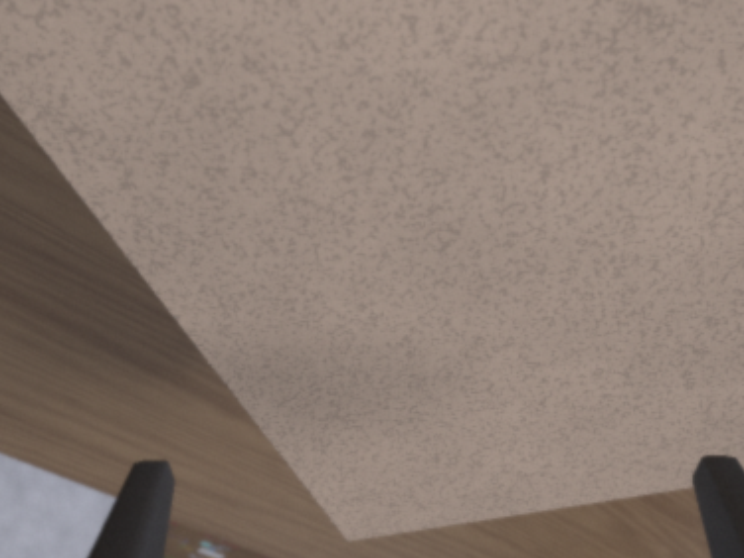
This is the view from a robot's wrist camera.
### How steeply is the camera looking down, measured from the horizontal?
approx. 41 deg

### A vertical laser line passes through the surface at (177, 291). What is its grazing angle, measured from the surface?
approx. 90 deg

